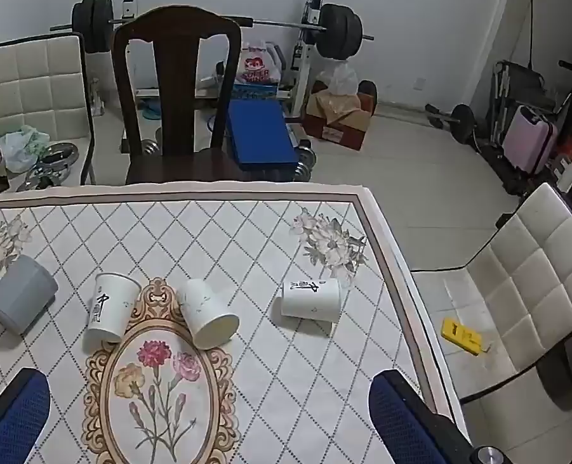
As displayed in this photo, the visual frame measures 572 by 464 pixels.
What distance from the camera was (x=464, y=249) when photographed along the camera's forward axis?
6.462 ft

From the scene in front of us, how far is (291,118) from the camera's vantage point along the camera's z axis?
2354mm

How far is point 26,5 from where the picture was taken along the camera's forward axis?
1350mm

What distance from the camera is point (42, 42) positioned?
1070 millimetres

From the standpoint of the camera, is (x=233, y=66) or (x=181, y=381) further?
(x=233, y=66)

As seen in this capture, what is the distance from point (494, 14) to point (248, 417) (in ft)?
10.409

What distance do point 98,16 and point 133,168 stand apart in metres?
0.933

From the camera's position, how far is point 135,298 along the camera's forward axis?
538mm

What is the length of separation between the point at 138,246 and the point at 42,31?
71.75 inches

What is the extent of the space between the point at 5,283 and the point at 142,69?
211.8cm

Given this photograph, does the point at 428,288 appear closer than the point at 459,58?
Yes

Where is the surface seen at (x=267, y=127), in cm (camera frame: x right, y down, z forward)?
(-8.0, -52.1, 190.1)

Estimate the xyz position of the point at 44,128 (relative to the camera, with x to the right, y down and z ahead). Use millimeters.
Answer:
(-892, -417, 1245)

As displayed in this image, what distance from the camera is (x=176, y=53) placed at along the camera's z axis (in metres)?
1.147

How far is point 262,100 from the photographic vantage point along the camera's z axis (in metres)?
2.048

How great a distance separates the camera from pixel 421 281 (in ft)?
3.837

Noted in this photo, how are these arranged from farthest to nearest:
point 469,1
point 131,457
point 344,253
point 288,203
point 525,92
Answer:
1. point 525,92
2. point 469,1
3. point 288,203
4. point 344,253
5. point 131,457

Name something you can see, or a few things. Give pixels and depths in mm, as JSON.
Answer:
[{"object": "grey cup", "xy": [20, 294], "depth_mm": 463}]
